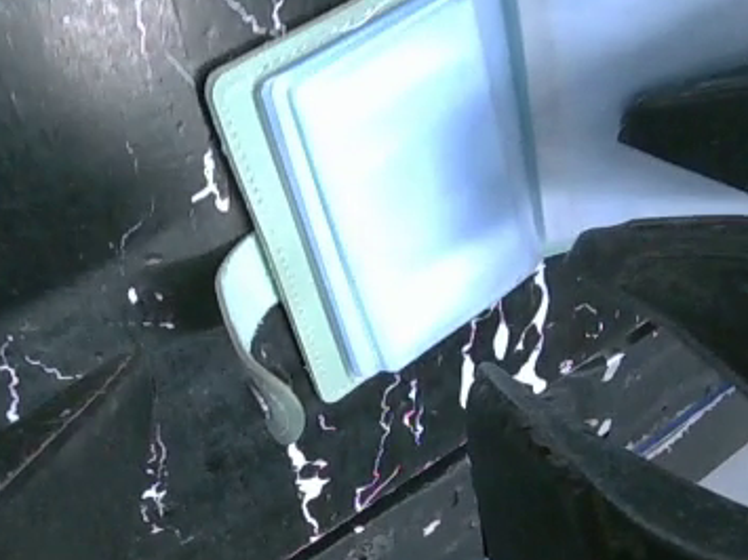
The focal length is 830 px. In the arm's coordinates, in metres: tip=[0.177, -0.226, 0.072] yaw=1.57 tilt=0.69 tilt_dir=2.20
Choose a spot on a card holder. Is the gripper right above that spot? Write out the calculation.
Card holder: at (437, 142)
Spot straight below the gripper: (172, 251)
Error right in the picture ≈ 0.070 m
Error up in the picture ≈ 0.016 m
Picture right, in the arm's axes = (cos(yaw), sin(yaw)) = (cos(1.57), sin(1.57)) = (0.001, 1.000)
Picture up, in the arm's axes = (-sin(yaw), cos(yaw)) = (-1.000, 0.001)
Move = error right · picture right + error up · picture up = 0.070 · (0.001, 1.000) + 0.016 · (-1.000, 0.001) = (-0.016, 0.070) m
Target = tip + move = (0.177, -0.226) + (-0.016, 0.070) = (0.161, -0.156) m
Distance to move = √((-0.016)² + 0.070²) = 0.072 m
Lined up (within 0.02 m)? 0.072 ≥ 0.02, so no
